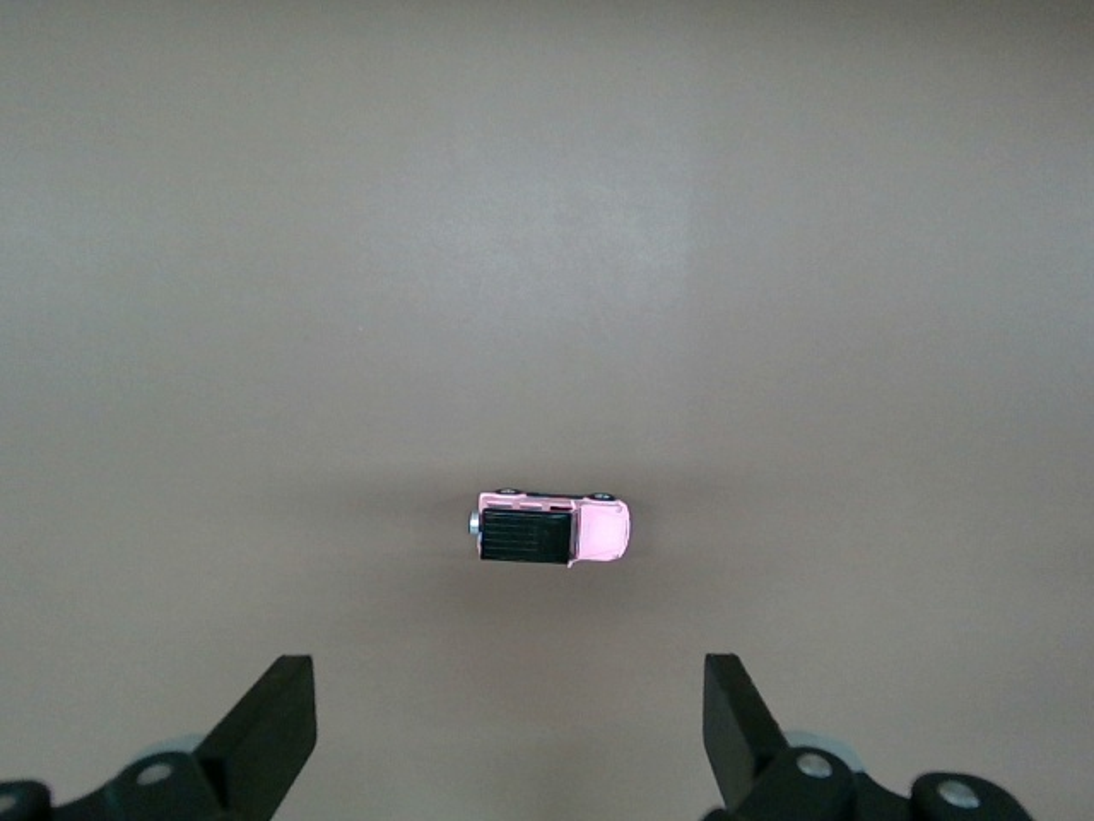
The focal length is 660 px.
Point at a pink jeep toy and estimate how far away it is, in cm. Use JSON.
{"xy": [549, 529], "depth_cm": 52.3}
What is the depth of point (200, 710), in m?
0.589
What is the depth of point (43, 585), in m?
0.576
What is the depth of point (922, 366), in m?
0.562
